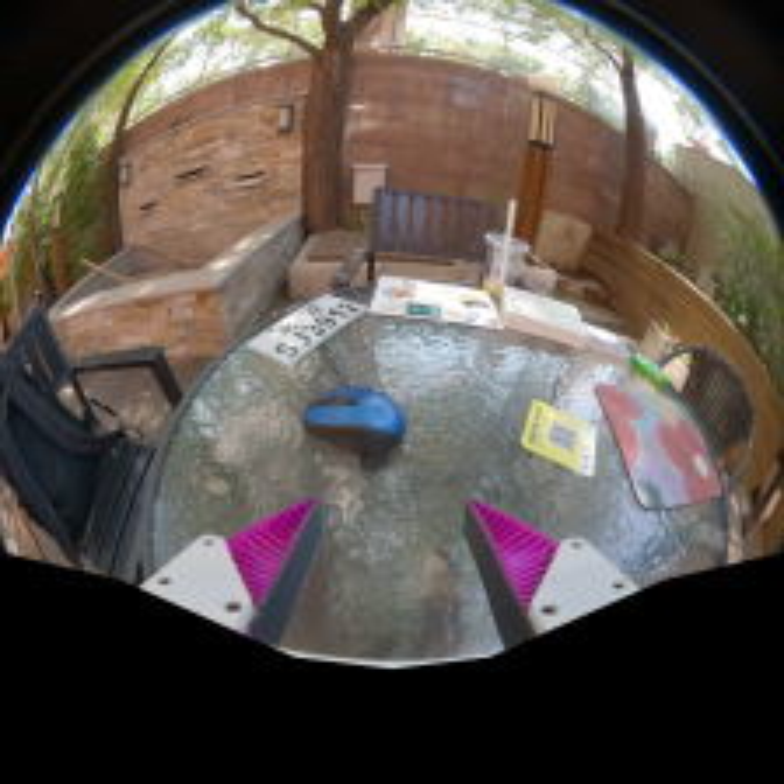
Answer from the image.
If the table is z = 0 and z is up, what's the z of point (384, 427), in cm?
It's 2.8 centimeters up.
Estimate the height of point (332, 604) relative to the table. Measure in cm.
Its height is 0.0 centimeters.
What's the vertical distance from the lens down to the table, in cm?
The camera is at 21.7 centimeters.
